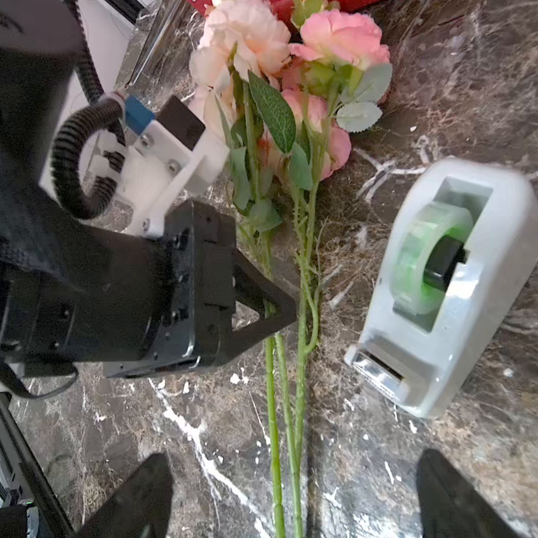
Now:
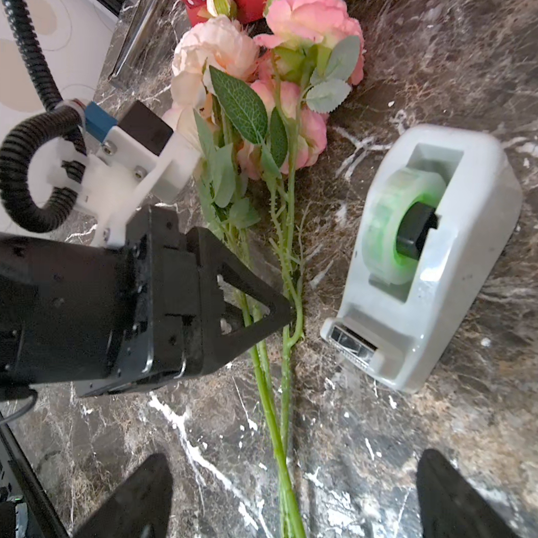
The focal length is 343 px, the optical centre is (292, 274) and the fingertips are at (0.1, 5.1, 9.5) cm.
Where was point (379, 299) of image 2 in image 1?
[404, 328]
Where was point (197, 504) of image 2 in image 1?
[212, 517]
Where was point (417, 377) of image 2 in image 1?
[439, 405]
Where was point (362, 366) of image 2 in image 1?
[383, 390]
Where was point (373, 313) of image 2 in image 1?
[398, 341]
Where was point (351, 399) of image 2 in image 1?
[371, 422]
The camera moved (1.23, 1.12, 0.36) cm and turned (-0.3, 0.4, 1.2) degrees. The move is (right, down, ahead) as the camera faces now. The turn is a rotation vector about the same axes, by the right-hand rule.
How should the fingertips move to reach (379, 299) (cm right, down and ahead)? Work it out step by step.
In image 1: (404, 328)
Lens distortion: small, but non-square pixels can throw off triangulation
Depth by eye ≈ 17.3 cm
Right of the camera = (x − centre x) × depth ÷ focal length = (379 − 292) × 17.3 ÷ 343 = 4.4 cm
Down from the camera = (y − centre y) × depth ÷ focal length = (299 − 274) × 17.3 ÷ 343 = 1.3 cm
From the fingertips = (right, down, depth) − fingertips = (4.4, 1.3, 17.3) − (0.1, 5.1, 9.5) = (4.3, -3.8, 7.8) cm
Would the fingertips close on that exact spot? no
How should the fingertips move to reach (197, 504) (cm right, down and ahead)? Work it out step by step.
In image 1: (212, 517)
Lens distortion: small
With the camera's turn undone = (212, 517) rotated by (0.3, -0.4, -1.2) degrees = (215, 516)
Parallax in x = 215 − 197 = 18 px
Pixels from centre = 215 − 292 = -77 px
Depth = (focal length × move right − pixels from centre × move ahead) ÷ parallax = (343 × 1.23 − (-77) × 0.36) ÷ 18 = (421.89 − (-27.72)) ÷ 18 = 449.61 ÷ 18 = 25.0 cm
Right of the camera ≈ -7.0 cm
Down from the camera ≈ 15.6 cm
From the fingertips = (right, down, depth) − fingertips = (-7.0, 15.6, 25.0) − (0.1, 5.1, 9.5) = (-7.1, 10.5, 15.5) cm
Would the fingertips close on that exact spot? no
